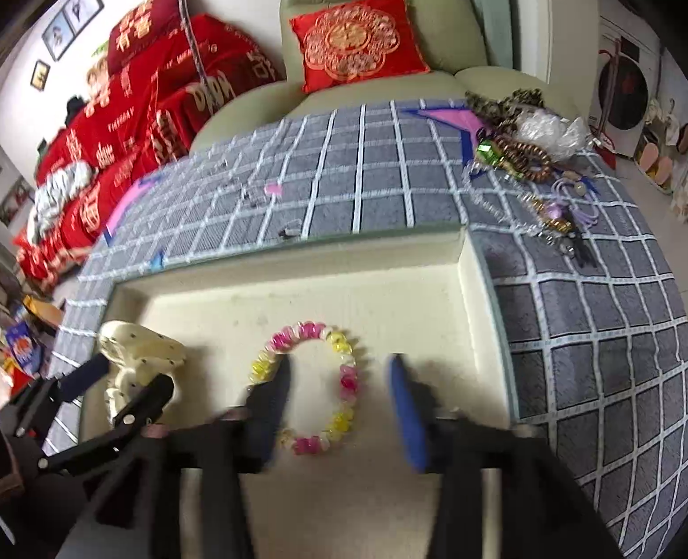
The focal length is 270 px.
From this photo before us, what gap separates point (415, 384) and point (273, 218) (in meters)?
0.181

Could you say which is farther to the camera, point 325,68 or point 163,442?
point 325,68

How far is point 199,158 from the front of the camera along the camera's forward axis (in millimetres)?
357

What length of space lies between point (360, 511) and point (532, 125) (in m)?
0.315

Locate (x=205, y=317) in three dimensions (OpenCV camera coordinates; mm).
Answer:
(-100, 27, 179)

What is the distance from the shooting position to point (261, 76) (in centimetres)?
106.2

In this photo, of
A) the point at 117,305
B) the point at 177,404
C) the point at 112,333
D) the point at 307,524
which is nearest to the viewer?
the point at 307,524

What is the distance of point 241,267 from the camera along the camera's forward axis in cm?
17.0

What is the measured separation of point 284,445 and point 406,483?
6.5 centimetres

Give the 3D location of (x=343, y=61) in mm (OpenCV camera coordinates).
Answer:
(2, -673, 644)

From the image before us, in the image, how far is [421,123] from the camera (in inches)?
10.46

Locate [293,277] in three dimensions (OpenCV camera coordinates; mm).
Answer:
(-33, -1, 176)

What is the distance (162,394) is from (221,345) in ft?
0.176

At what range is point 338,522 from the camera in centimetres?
9.6

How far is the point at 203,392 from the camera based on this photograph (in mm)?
148

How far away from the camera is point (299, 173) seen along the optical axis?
252 mm

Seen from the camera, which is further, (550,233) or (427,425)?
(550,233)

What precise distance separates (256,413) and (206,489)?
3.4cm

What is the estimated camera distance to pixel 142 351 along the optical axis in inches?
5.20

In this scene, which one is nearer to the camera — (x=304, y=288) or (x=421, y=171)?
(x=304, y=288)

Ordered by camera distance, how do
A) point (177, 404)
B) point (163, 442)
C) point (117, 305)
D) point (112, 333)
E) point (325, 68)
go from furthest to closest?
1. point (325, 68)
2. point (117, 305)
3. point (177, 404)
4. point (112, 333)
5. point (163, 442)

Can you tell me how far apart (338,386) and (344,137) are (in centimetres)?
25.5

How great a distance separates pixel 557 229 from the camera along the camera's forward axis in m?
0.157
